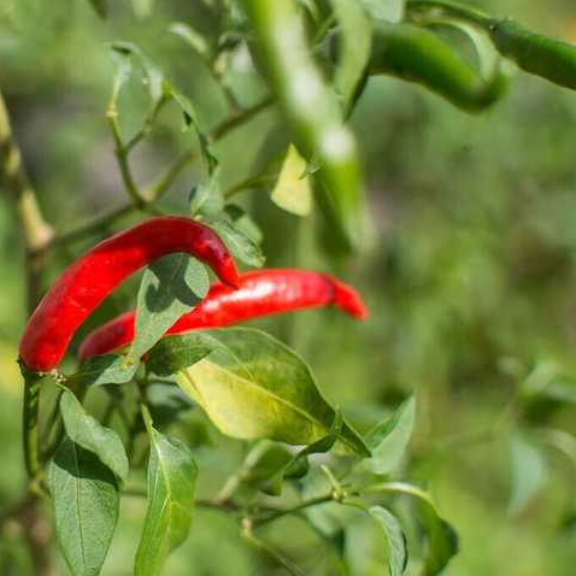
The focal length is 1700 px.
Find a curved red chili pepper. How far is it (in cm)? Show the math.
Location: (239, 305)
Endpoints: (82, 341), (347, 286)
Size in the image = √((347 − 82)² + (341 − 286)²) = 271 px
Real size ≈ 6.8 cm
Depth = focal length × real size / size in the image = 1700 × 6.8 / 271 = 42.7 cm
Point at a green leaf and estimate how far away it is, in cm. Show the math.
Location: (260, 391)
Endpoints: (171, 338), (366, 448)
Size in the image = √((366 − 171)² + (448 − 338)²) = 224 px
Real size ≈ 5.4 cm
Depth = focal length × real size / size in the image = 1700 × 5.4 / 224 = 41.0 cm
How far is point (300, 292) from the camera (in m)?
0.439
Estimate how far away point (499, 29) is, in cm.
40.8
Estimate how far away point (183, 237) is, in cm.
39.5
